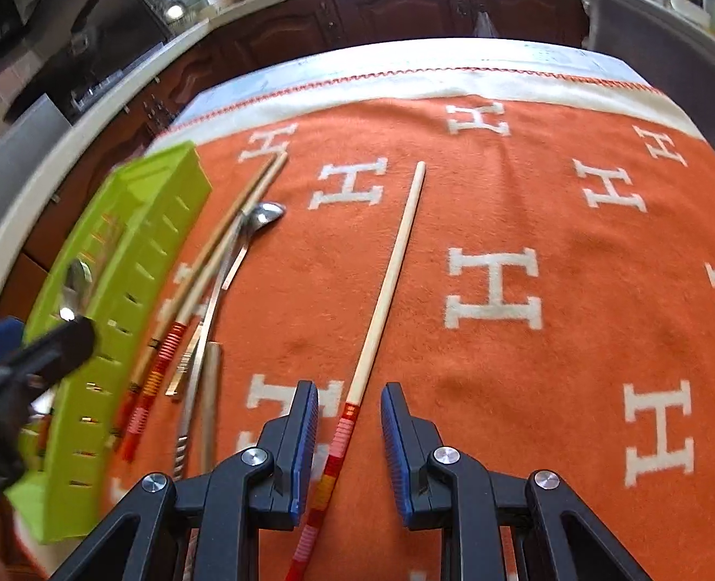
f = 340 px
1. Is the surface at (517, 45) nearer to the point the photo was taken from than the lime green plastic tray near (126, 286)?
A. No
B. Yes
A
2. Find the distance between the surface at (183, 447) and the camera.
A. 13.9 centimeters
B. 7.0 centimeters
A
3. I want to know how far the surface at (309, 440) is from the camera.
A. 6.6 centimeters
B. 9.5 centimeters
B
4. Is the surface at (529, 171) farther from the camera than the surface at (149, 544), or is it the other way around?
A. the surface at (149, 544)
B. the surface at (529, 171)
B
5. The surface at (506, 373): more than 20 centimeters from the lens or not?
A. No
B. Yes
A
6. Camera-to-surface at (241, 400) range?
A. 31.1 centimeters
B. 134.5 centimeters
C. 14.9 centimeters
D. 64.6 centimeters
C
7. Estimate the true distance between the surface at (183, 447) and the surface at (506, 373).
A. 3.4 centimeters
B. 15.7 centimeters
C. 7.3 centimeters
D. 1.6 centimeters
B
